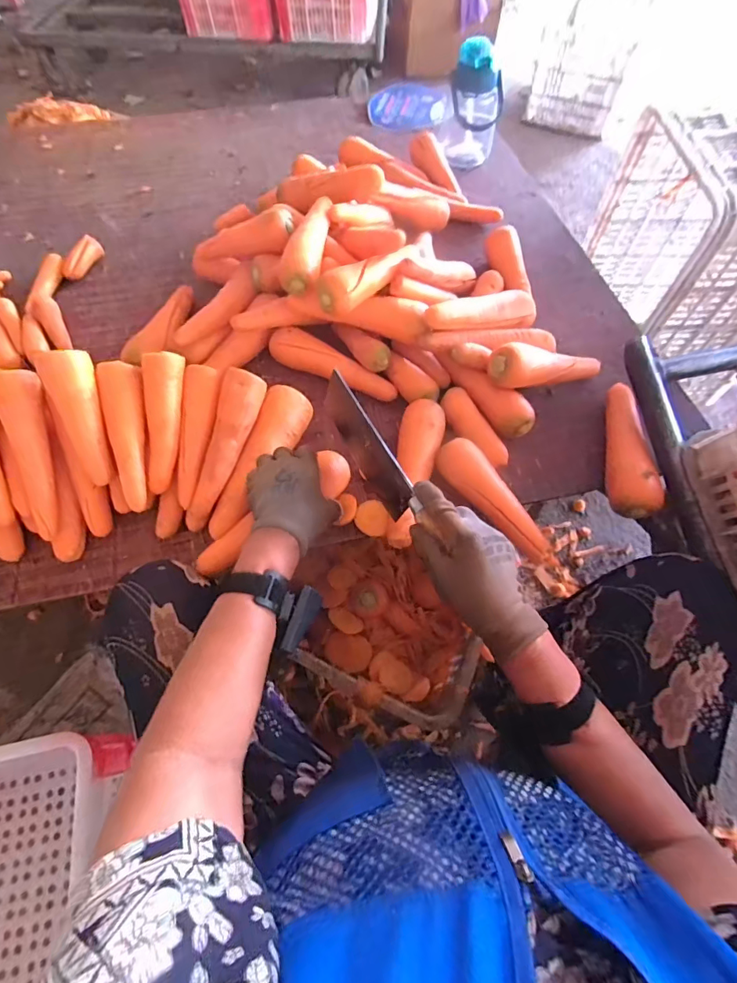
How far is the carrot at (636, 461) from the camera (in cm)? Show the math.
Opposite edges: (609, 390), (652, 516)
Actual size: about 18.2 cm
Size in pixels = sqrt((652 - 609)^2 + (516 - 390)^2) = 133 px
Focal length: about 440 px
Distance = focal length * actual size / size in pixels = 440 * 18.2 / 133 = 60.2 cm
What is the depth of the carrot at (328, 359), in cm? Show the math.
Opposite edges: (270, 336), (396, 399)
Actual size: about 21.3 cm
Size in pixels = sqrt((396 - 270)^2 + (399 - 336)^2) = 141 px
Distance = focal length * actual size / size in pixels = 440 * 21.3 / 141 = 66.5 cm
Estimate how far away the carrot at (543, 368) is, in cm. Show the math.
Opposite edges: (487, 365), (600, 365)
Actual size: about 16.2 cm
Size in pixels = 600 - 487 = 113 px
Distance = focal length * actual size / size in pixels = 440 * 16.2 / 113 = 63.1 cm
